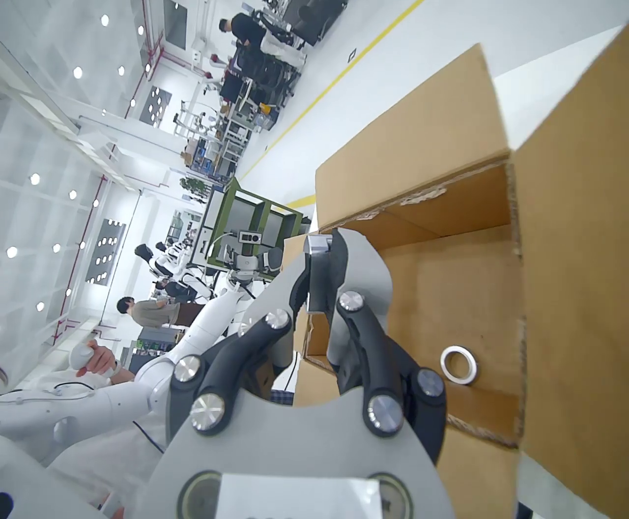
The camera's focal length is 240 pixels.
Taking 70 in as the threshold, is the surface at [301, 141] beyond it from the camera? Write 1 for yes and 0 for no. 1
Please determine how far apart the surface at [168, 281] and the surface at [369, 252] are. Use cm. 357.2 cm
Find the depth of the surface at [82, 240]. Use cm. 557.4 cm
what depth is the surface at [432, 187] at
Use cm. 25.7 cm
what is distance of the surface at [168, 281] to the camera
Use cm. 312.2 cm
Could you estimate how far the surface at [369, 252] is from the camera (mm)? 105 mm
